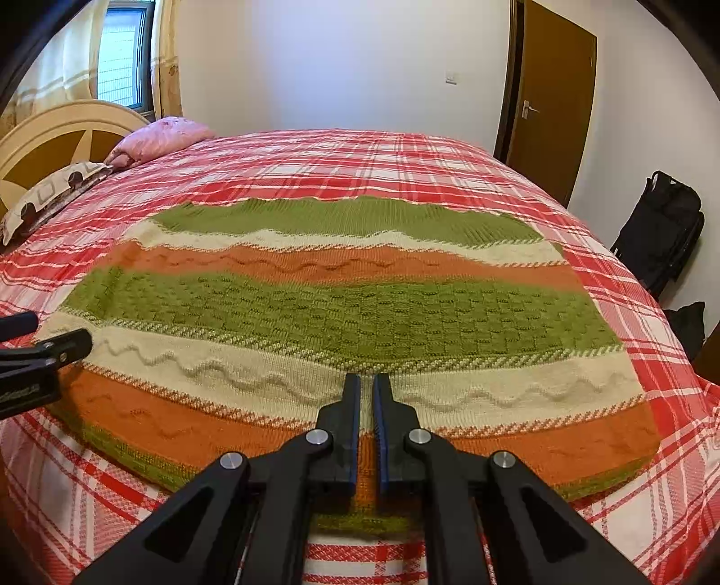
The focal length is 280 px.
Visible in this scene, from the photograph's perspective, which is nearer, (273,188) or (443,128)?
(273,188)

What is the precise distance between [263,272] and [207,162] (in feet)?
2.163

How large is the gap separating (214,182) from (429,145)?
2.061 feet

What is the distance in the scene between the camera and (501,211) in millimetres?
326

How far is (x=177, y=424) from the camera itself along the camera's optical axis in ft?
0.319

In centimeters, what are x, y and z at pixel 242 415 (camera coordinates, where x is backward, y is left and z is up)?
(-10.6, 5.2, -4.6)

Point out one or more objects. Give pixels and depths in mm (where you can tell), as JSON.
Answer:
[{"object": "wooden headboard", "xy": [54, 135]}, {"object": "brown door", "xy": [550, 102]}, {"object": "red plaid bed", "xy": [404, 161], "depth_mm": 516}, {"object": "pink pillow", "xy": [156, 140], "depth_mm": 862}, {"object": "patterned pillow", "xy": [49, 194]}]

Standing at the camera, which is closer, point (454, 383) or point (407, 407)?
point (407, 407)

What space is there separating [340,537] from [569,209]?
304.2 centimetres

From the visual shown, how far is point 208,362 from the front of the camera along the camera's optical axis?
0.384 feet

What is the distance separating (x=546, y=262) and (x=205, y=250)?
0.271 m

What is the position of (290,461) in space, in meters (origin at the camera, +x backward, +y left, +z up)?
(-0.065, 0.020, -0.041)

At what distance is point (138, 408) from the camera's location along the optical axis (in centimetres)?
9.7

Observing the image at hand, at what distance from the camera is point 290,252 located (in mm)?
180

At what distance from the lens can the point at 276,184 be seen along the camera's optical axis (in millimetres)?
361

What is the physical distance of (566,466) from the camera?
0.085 meters

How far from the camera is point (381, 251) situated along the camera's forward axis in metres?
0.178

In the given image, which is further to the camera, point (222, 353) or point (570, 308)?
point (570, 308)
